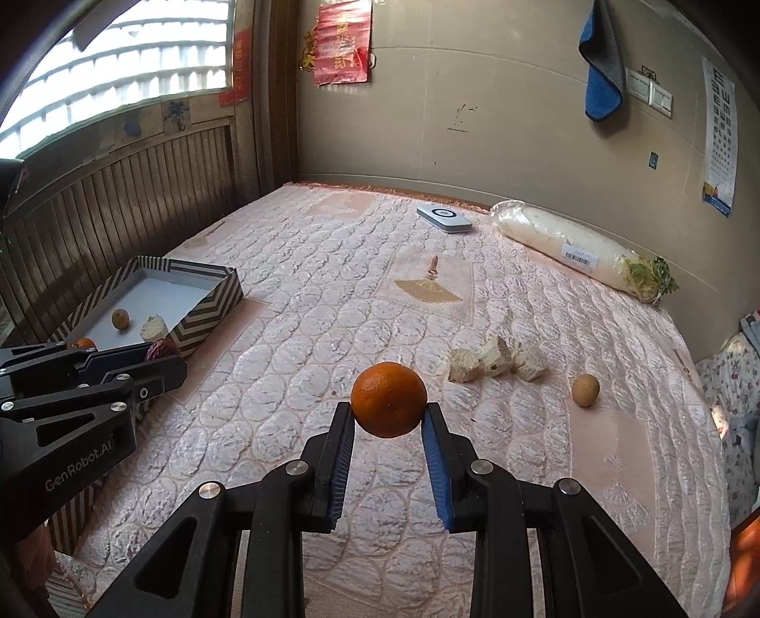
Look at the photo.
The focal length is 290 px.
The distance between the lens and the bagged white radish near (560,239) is 36.0 centimetres.
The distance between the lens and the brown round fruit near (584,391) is 19.8 centimetres.
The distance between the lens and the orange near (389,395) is 10.8 centimetres.
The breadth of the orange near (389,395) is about 3.0 centimetres.
